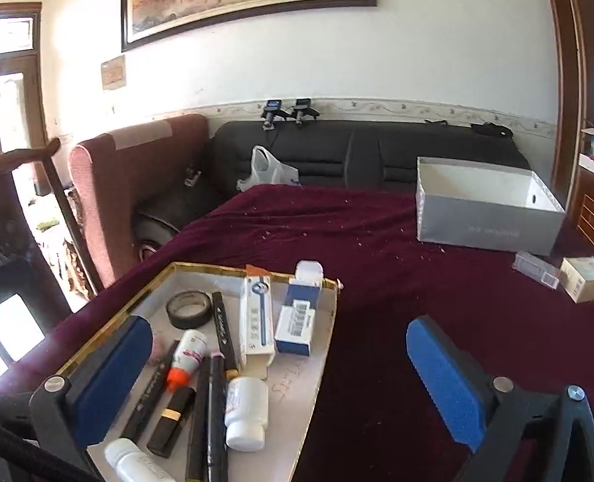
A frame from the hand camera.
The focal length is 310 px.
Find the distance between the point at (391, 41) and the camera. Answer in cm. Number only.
138.9

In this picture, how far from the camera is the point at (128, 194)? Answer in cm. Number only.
130.2

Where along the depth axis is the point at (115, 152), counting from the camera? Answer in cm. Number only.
116.4

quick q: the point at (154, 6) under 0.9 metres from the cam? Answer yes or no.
No

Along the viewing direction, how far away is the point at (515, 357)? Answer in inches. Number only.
10.3

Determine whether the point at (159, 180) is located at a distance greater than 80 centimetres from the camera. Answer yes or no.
Yes

